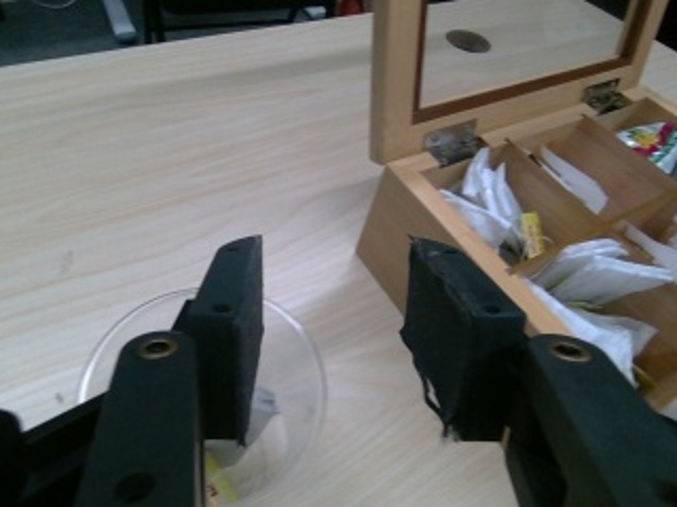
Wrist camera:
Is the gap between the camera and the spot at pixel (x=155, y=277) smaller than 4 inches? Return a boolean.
False
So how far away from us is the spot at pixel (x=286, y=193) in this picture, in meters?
0.317 meters
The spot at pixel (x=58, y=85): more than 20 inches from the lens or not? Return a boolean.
False
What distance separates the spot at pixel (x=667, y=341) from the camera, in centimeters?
23.1 centimeters
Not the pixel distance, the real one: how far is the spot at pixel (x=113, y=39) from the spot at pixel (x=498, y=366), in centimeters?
177.6 centimeters
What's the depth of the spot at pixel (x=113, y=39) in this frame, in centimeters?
148.0 centimeters
